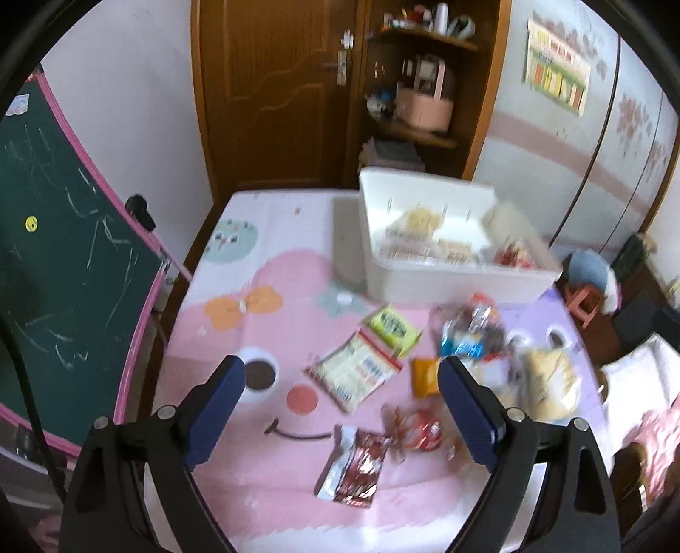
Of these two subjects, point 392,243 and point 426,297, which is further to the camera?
point 392,243

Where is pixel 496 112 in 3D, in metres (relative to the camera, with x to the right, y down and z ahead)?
(0.568, -0.630, 0.649)

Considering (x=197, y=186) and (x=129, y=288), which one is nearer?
(x=129, y=288)

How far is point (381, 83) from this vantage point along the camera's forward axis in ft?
3.441

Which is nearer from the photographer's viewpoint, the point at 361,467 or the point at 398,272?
the point at 361,467

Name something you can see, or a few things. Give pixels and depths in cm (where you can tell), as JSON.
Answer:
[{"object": "pink cartoon table mat", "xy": [272, 323], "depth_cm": 32.7}, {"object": "wooden door", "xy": [272, 85], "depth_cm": 104.0}, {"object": "white bin", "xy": [385, 272], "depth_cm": 29.7}, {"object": "green chalkboard", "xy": [64, 255]}]

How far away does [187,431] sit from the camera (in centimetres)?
6.1

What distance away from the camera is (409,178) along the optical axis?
443 mm

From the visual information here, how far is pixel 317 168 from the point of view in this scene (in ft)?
4.789

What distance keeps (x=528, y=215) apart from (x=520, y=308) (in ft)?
3.228

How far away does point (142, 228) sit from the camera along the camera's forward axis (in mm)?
480

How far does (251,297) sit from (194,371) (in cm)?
12.9

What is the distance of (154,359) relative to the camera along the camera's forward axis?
2.900 ft

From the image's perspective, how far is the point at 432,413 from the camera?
237 millimetres

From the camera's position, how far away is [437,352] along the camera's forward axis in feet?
1.021

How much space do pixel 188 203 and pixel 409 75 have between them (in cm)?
128.2

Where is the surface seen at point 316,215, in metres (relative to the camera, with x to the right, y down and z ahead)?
(-0.042, -0.139, 0.485)

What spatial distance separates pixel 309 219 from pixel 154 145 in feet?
2.970
